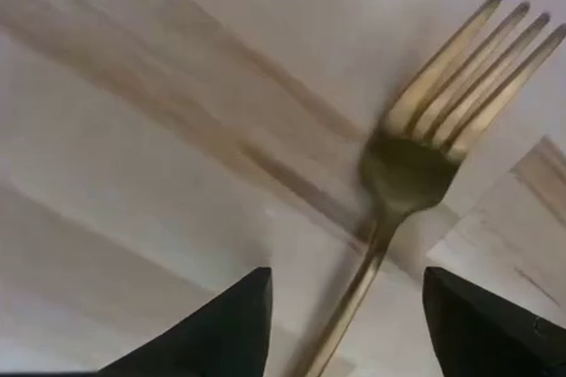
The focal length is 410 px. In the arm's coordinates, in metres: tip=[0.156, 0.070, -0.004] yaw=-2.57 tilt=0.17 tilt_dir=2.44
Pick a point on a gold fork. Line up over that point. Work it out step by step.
Gold fork: pixel (403, 173)
Spot straight below the gripper: (356, 272)
Gap right in the picture ≈ 0.010 m
Gap up in the picture ≈ 0.029 m
Picture right, in the arm's axes = (cos(yaw), sin(yaw)) = (cos(-2.57), sin(-2.57)) = (-0.841, -0.541)
Picture up, in the arm's axes = (-sin(yaw), cos(yaw)) = (0.541, -0.841)
Move = gap right · picture right + gap up · picture up = 0.010 · (-0.841, -0.541) + 0.029 · (0.541, -0.841) = (0.007, -0.030) m
New position = tip + move = (0.156, 0.070) + (0.007, -0.030) = (0.163, 0.040) m
Distance to move = √(0.007² + (-0.030)²) = 0.031 m
Lined up before moving (within 0.02 m)? 0.031 ≥ 0.02, so no
